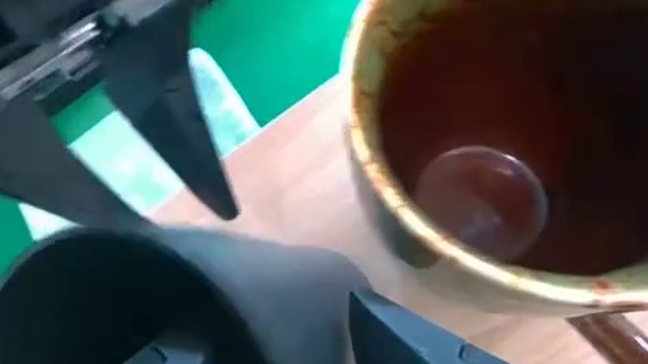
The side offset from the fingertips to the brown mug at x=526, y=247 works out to 10 cm right.
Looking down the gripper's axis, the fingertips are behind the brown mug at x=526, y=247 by 7 cm.
